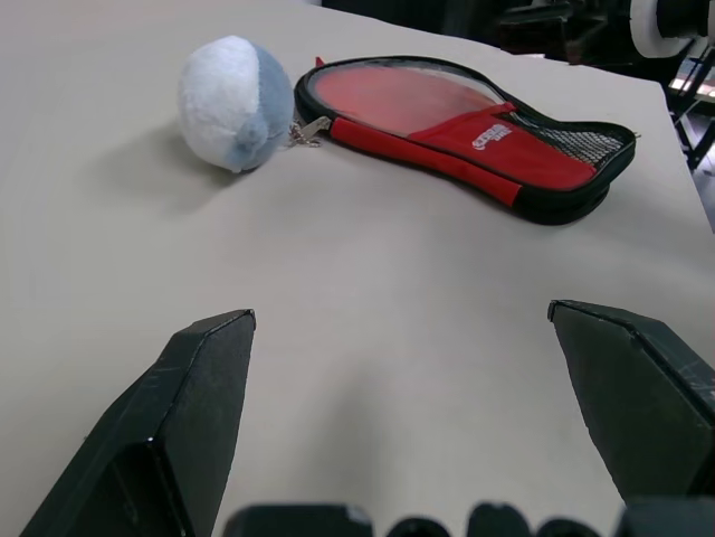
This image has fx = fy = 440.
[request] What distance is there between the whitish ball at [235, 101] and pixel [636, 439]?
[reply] 22.4 cm.
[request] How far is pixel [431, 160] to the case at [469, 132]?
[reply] 4.5 cm.
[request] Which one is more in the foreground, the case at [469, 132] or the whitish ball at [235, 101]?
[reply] The whitish ball.
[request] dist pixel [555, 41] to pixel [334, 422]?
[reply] 26.6 cm.
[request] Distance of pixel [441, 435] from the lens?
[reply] 15.6 cm.
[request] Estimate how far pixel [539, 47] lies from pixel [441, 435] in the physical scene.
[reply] 25.8 cm.
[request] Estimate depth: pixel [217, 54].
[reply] 22.9 cm.
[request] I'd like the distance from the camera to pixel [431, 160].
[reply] 28.7 cm.
